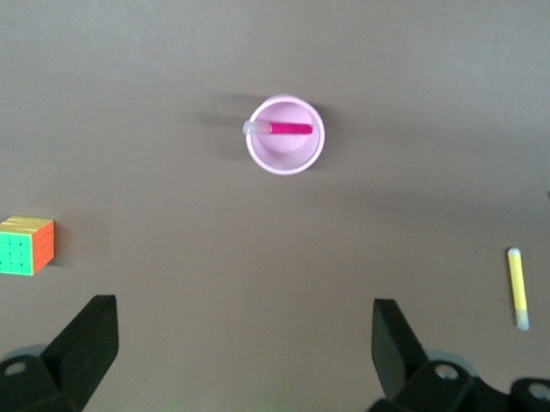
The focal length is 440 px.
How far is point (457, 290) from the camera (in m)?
0.647
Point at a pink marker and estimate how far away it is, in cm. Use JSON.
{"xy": [262, 127], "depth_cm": 49.6}
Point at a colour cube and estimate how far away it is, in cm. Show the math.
Position in the image: (20, 244)
Edges: (19, 274), (21, 216)
Size in the image = √((21 − 19)² + (274 − 216)²) = 58 px
Real size ≈ 8.2 cm
Depth = focal length × real size ÷ size in the image = 440 × 8.2 ÷ 58 = 62.2 cm
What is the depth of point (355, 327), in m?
0.660
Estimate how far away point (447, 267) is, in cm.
63.9
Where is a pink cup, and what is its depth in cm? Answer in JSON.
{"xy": [280, 155], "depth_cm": 58.9}
